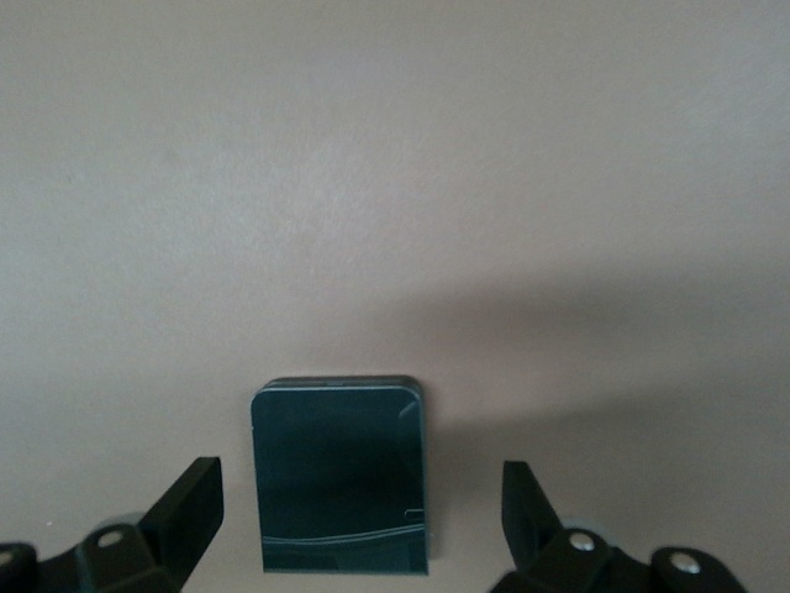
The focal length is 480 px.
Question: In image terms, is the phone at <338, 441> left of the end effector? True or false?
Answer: true

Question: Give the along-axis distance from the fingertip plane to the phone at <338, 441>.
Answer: 3.6 cm

